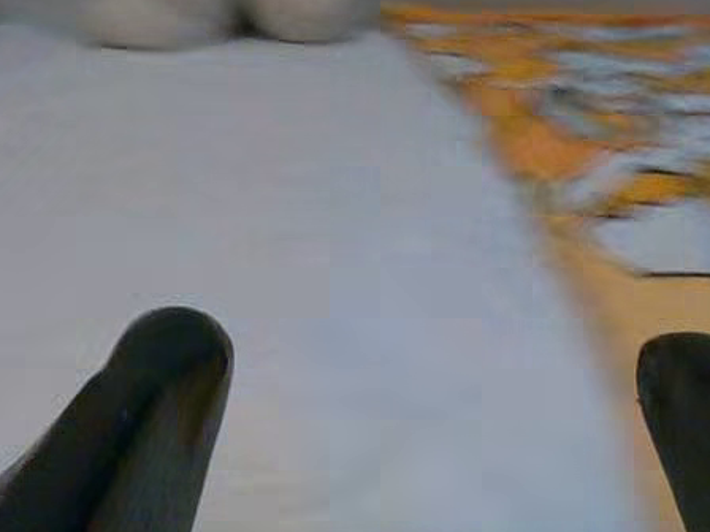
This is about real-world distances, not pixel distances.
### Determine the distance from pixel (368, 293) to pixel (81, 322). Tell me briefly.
Around 189 millimetres, point to point.

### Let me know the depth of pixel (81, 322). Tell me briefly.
Roughly 423 millimetres.

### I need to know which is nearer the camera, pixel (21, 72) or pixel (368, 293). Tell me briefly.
It looks like pixel (368, 293) is nearer.

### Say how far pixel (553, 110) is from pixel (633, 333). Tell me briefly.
397 millimetres

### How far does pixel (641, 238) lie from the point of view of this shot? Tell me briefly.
I'd say 459 millimetres.

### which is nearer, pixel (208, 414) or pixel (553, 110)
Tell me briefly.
Pixel (208, 414) is closest.

